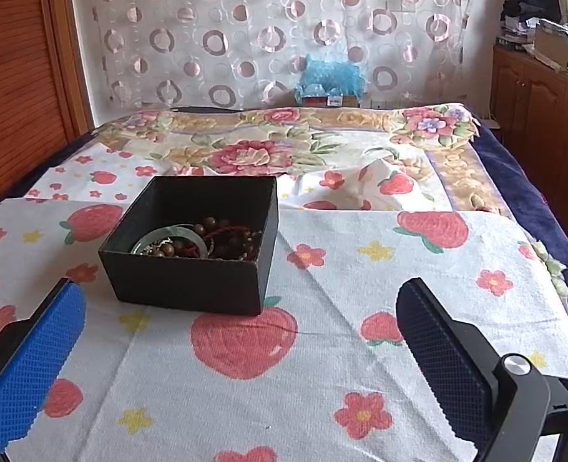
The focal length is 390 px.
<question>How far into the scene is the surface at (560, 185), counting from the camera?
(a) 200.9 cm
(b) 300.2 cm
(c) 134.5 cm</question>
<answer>(c) 134.5 cm</answer>
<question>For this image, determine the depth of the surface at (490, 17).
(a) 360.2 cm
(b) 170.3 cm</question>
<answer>(b) 170.3 cm</answer>
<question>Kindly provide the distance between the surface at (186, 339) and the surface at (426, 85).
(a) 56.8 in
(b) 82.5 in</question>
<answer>(b) 82.5 in</answer>
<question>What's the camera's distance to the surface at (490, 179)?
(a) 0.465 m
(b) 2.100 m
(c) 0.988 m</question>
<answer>(c) 0.988 m</answer>
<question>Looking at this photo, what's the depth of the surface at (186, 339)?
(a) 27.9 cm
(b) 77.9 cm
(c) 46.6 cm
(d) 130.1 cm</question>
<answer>(a) 27.9 cm</answer>
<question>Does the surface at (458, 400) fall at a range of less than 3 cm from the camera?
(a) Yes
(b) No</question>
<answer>(b) No</answer>
